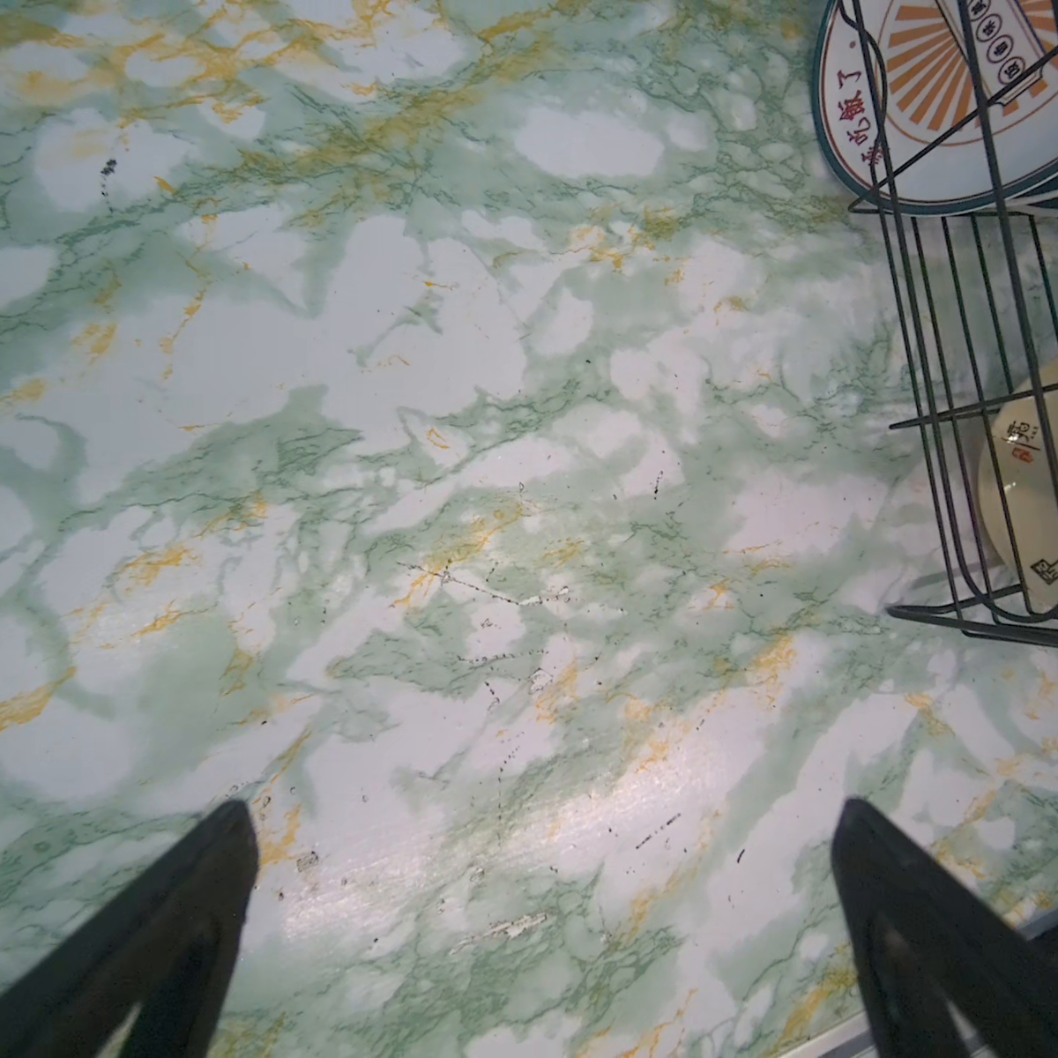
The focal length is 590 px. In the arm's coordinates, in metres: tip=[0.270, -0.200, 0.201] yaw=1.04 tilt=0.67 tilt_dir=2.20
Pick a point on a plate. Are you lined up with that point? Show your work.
Plate: pixel (912, 49)
Where the gripper would land if lowered vertically: (411, 670)
Gap right in the image ≈ 0.259 m
Gap up in the image ≈ 0.309 m
Image right, in the arm's axes = (cos(yaw), sin(yaw)) = (cos(1.04), sin(1.04)) = (0.506, 0.862)
Image up, in the arm's axes = (-sin(yaw), cos(yaw)) = (-0.862, 0.506)
Move = gap right × image right + gap up × image up = 0.259 × (0.506, 0.862) + 0.309 × (-0.862, 0.506) = (-0.135, 0.380) m
Goal = tip + move = (0.270, -0.200) + (-0.135, 0.380) = (0.135, 0.180) m
Distance to move = √((-0.135)² + 0.380²) = 0.403 m
Lined up (within 0.02 m)? 0.403 ≥ 0.02, so no
